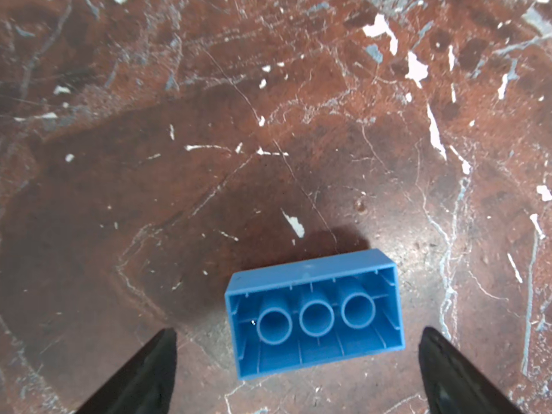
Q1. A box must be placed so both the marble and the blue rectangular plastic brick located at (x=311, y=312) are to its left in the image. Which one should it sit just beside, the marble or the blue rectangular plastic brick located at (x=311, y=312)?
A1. The blue rectangular plastic brick.

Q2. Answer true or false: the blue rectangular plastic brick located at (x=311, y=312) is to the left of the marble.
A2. False.

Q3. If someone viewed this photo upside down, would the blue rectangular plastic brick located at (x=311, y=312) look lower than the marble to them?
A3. No.

